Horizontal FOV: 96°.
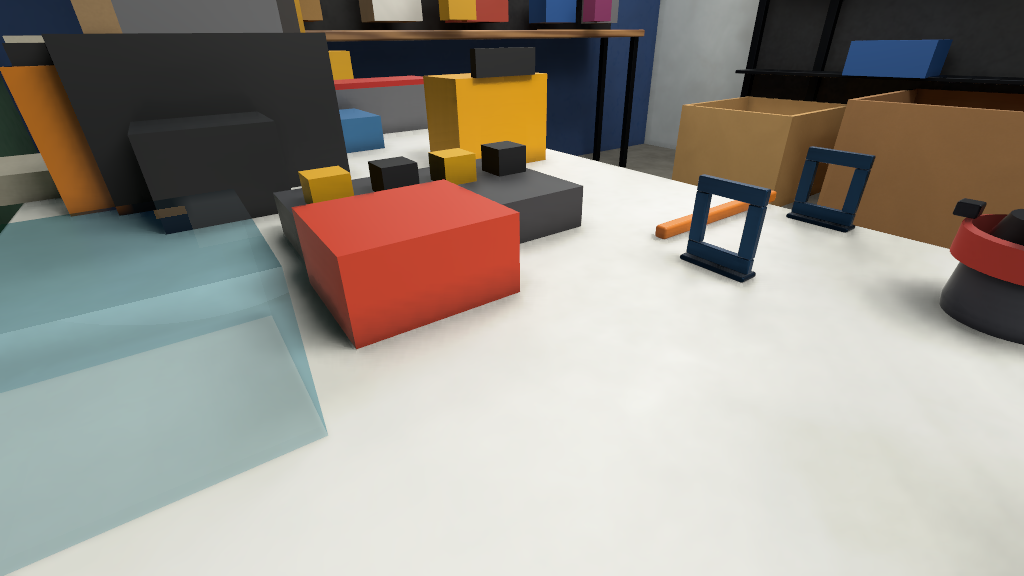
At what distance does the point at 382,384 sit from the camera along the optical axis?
0.370 metres

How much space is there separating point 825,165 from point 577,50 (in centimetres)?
227.2

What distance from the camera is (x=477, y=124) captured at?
3.053 ft

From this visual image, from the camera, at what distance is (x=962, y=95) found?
9.303 feet

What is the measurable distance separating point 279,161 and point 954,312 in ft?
2.827

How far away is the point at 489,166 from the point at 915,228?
2.801 m

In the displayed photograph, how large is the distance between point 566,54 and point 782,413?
14.513 feet

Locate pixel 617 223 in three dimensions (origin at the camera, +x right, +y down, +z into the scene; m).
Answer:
(0.156, -0.095, 0.687)

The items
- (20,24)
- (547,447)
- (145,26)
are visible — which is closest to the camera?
(547,447)

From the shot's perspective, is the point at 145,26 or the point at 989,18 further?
the point at 989,18

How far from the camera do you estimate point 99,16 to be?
3.647 ft

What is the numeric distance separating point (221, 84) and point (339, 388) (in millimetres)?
671

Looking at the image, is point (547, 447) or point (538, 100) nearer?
point (547, 447)

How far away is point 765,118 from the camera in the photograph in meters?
2.964

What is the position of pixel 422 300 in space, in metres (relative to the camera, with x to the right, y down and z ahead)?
(-0.084, 0.012, 0.435)

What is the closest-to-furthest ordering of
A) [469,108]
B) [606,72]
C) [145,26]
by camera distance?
[145,26] < [469,108] < [606,72]

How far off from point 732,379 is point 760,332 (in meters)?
0.085

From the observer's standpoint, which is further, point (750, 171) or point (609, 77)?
point (609, 77)

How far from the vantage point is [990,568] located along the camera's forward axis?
0.773 feet

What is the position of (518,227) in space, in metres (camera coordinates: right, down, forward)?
(0.007, -0.061, 0.468)

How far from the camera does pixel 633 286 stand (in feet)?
1.676

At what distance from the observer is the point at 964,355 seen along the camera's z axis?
392 millimetres

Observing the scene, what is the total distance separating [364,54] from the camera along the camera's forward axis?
322.1 cm
